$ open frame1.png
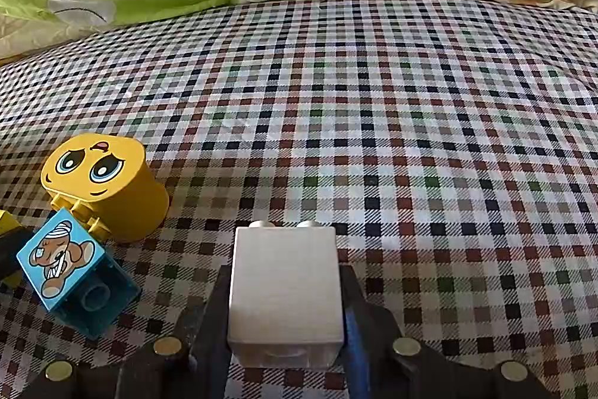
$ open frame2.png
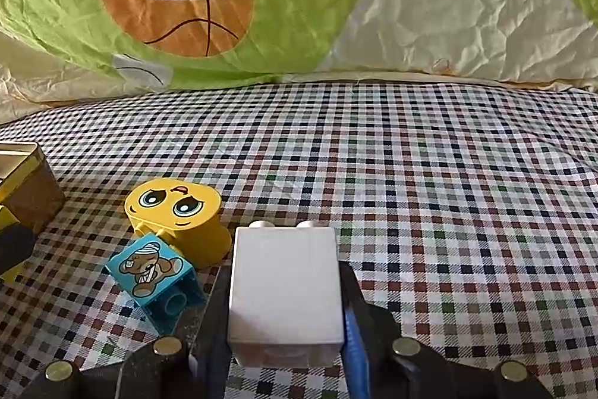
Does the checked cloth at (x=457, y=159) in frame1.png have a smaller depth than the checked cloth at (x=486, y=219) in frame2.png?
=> Yes
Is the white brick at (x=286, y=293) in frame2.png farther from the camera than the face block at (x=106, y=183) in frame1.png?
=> No
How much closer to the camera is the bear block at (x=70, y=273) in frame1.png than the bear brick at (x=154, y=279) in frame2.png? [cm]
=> 4.3 cm
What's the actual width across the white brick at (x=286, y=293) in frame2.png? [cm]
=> About 3.1 cm
